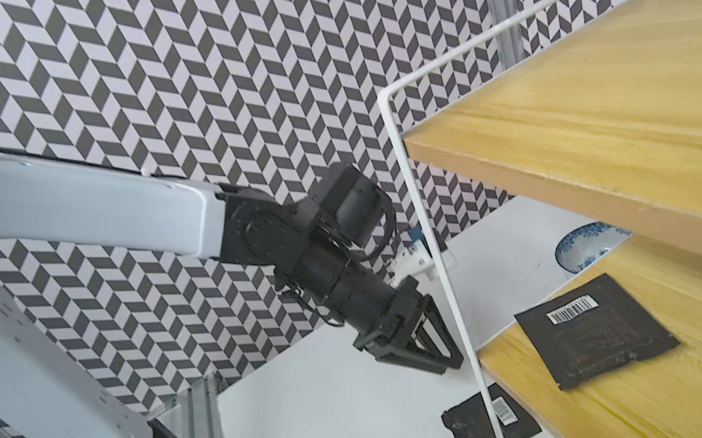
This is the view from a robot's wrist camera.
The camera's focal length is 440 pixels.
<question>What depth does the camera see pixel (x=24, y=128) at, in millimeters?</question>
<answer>583</answer>
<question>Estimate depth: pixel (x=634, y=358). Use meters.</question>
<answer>0.255</answer>
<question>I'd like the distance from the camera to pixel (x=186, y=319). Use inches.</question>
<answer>28.0</answer>
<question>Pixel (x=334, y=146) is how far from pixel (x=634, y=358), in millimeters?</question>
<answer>550</answer>
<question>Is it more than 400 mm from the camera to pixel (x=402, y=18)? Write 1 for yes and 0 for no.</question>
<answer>1</answer>
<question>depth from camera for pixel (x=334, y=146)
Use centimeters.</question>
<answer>73.3</answer>
